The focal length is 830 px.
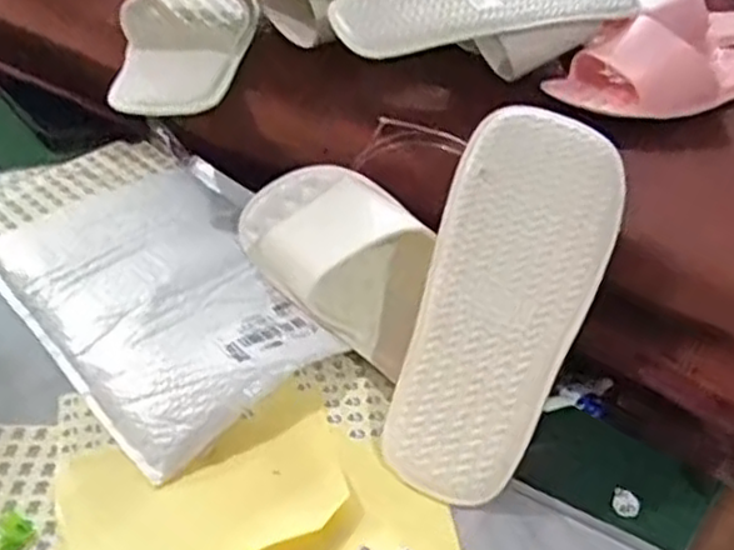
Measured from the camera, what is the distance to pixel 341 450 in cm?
52.5

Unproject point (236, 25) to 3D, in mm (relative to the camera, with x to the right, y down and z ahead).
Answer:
(-122, -234, 784)

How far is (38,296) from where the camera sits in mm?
619

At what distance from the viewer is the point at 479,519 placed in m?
0.488

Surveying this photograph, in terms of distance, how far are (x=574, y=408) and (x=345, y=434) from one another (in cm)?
15.7

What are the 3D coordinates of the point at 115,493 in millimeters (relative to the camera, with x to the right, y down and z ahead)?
(-151, 131, 504)

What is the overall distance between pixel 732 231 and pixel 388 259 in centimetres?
27.6

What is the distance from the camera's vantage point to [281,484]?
0.508 m

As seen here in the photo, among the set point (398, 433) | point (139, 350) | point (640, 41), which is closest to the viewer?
point (398, 433)

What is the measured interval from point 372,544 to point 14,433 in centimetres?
24.5

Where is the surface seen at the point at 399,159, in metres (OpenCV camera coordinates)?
(0.024, -0.085, 0.614)

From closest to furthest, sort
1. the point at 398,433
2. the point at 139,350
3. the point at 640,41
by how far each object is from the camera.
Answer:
the point at 398,433, the point at 139,350, the point at 640,41

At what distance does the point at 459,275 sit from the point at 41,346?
303mm

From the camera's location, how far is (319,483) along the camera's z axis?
19.96 inches

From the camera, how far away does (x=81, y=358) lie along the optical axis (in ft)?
1.895

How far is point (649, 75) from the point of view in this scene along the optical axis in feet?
2.206

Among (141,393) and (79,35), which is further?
(79,35)

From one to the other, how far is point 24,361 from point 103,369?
0.209 feet

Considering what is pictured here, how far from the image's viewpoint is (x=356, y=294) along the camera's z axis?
0.585m

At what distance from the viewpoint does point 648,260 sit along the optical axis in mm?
534

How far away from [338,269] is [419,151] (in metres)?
0.105

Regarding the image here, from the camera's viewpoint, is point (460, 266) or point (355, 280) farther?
point (355, 280)
